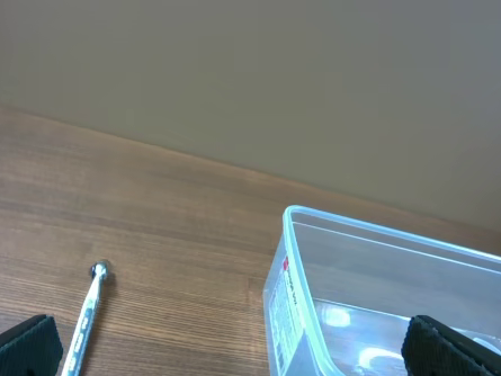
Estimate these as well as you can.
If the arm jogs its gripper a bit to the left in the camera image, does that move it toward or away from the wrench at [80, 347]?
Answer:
toward
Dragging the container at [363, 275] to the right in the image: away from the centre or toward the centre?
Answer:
away from the centre
